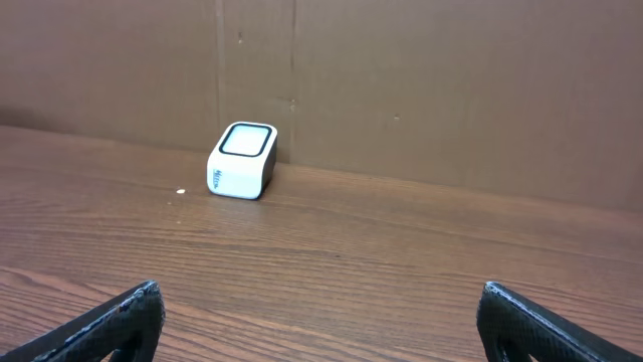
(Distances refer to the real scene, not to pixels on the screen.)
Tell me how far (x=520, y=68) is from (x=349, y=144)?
1.018 ft

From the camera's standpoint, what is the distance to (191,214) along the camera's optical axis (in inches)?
18.33

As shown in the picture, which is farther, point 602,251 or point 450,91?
point 450,91

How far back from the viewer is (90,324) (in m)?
0.067

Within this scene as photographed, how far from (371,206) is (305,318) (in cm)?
24.7

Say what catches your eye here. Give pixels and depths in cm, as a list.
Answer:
- brown board wall [403,81]: 56.7 cm

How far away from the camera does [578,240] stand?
47.7cm

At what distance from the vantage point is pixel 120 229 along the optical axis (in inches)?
16.60

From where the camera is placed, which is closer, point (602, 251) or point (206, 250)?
point (206, 250)

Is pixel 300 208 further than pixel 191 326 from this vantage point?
Yes

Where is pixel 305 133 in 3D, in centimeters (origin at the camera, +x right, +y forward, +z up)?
(-2.5, 63.6, 9.0)

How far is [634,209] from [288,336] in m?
0.660

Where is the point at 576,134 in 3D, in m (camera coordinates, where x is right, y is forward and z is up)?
(0.437, 0.547, 0.077)

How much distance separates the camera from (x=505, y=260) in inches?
16.52

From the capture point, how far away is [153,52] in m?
0.629

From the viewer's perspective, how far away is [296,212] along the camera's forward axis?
492 millimetres

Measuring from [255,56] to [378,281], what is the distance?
0.448m

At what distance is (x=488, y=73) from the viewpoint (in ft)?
1.762
